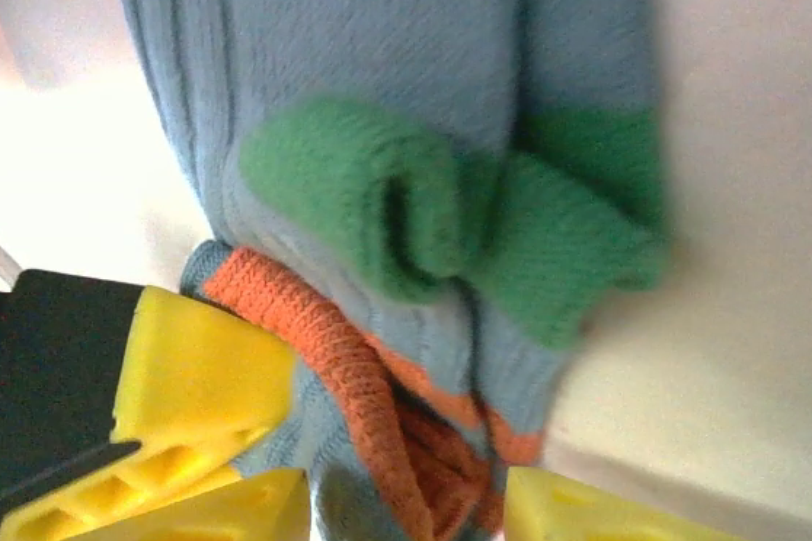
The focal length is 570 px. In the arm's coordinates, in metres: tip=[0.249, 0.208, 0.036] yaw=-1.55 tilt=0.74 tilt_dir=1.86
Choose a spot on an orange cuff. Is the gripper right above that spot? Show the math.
Orange cuff: pixel (360, 365)
Where the gripper would land: (408, 496)
Offset right in the picture ≈ -0.019 m
Offset up in the picture ≈ 0.011 m
Picture right, in the arm's axes = (cos(yaw), sin(yaw)) = (cos(-1.55), sin(-1.55)) = (0.021, -1.000)
Picture up, in the arm's axes = (-sin(yaw), cos(yaw)) = (1.000, 0.021)
Move = offset right × picture right + offset up × picture up = -0.019 × (0.021, -1.000) + 0.011 × (1.000, 0.021) = (0.011, 0.019) m
New position = tip + move = (0.249, 0.208) + (0.011, 0.019) = (0.260, 0.227) m
Distance to move = √(0.011² + 0.019²) = 0.022 m
Lined up (within 0.02 m)? 0.022 ≥ 0.02, so no
